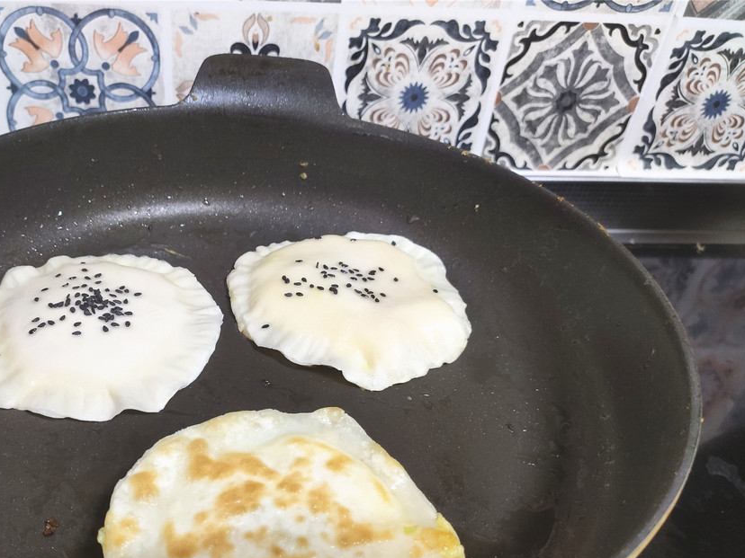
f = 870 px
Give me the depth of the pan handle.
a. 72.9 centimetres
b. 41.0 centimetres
b. 41.0 centimetres
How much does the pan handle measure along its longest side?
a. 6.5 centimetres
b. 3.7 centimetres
a. 6.5 centimetres
